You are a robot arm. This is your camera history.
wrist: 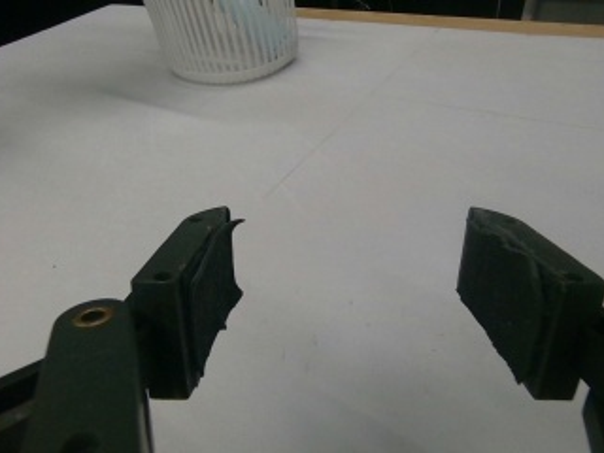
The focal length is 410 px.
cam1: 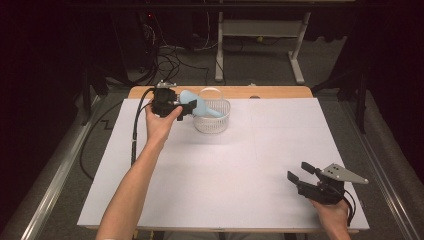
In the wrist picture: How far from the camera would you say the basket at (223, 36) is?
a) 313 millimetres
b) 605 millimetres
a
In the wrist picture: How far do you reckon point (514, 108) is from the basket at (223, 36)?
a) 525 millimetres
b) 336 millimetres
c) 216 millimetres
c
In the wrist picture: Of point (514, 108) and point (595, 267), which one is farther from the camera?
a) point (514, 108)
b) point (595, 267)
a
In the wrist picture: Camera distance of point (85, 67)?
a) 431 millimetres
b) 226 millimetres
a
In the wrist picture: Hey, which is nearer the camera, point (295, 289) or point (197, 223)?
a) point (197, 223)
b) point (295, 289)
a
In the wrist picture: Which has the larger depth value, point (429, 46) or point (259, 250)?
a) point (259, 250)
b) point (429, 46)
b
